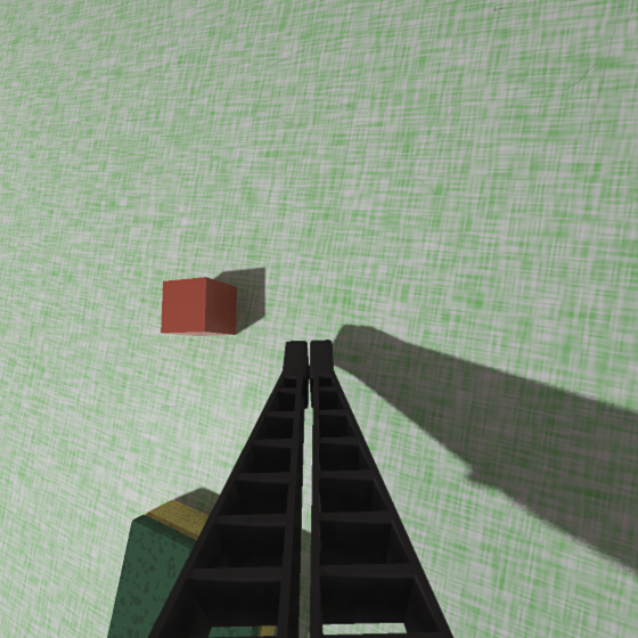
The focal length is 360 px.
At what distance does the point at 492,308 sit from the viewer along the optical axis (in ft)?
0.470

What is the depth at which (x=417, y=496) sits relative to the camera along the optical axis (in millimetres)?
146

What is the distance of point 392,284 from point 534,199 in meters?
0.064

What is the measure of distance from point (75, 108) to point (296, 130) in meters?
0.172

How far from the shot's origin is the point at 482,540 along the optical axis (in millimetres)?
136

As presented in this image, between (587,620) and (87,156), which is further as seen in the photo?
(87,156)

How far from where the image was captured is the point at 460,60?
157mm

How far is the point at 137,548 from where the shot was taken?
0.524 ft

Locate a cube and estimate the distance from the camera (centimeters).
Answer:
(198, 308), 16.2 centimeters

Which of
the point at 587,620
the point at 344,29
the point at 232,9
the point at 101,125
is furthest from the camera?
the point at 101,125

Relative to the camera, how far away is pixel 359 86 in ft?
0.567

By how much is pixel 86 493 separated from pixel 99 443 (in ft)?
0.098

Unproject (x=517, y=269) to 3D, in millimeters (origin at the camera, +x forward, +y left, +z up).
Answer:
(141, -78, 19)

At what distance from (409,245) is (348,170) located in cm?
4.8

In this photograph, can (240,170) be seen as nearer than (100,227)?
Yes

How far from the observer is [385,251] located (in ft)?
0.526

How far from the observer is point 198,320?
161 millimetres

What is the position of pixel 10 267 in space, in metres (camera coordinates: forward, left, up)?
(0.252, 0.215, 0.036)
